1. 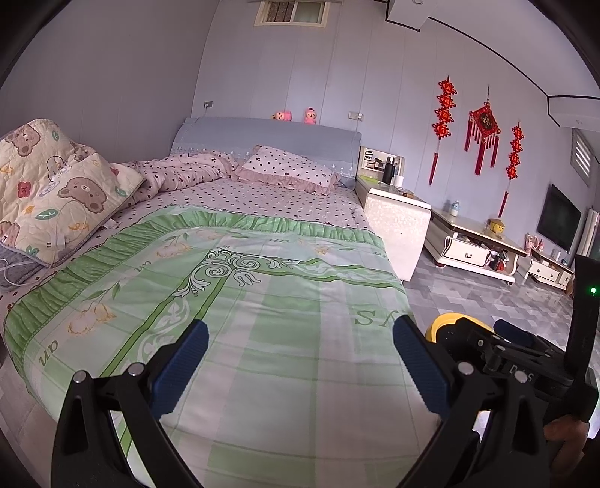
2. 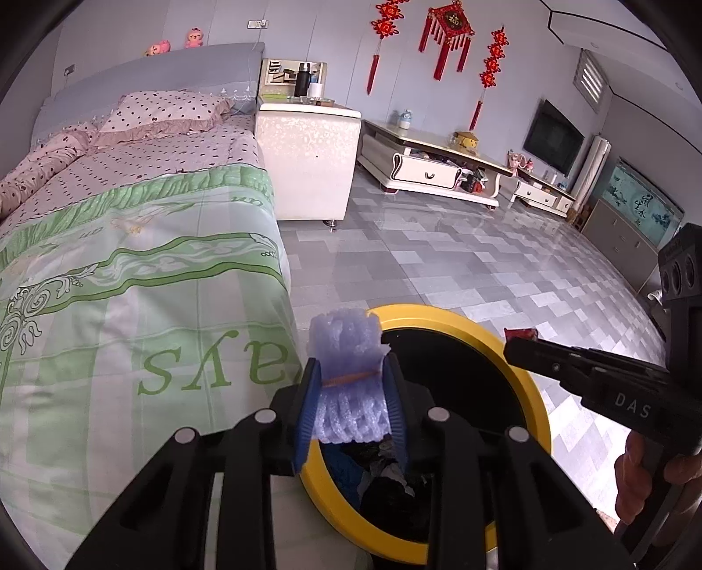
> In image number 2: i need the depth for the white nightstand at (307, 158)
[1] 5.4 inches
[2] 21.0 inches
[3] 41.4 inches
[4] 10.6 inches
3
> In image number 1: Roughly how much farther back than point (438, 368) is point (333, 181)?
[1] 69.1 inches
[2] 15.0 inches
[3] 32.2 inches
1
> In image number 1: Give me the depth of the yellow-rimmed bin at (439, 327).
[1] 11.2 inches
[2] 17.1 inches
2
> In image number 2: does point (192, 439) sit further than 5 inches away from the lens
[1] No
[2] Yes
1
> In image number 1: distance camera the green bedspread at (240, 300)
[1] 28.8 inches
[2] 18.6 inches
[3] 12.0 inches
2
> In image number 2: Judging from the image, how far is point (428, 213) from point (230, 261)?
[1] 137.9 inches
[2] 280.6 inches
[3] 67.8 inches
3
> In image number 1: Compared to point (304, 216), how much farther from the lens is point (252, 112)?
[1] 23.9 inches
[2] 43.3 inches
2
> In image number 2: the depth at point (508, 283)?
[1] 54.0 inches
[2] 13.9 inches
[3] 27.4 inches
1
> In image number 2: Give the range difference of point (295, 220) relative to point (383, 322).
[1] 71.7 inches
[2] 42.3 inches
2
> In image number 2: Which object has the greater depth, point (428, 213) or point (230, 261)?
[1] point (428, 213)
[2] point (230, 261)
1
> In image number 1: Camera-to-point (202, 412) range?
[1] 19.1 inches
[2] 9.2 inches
2
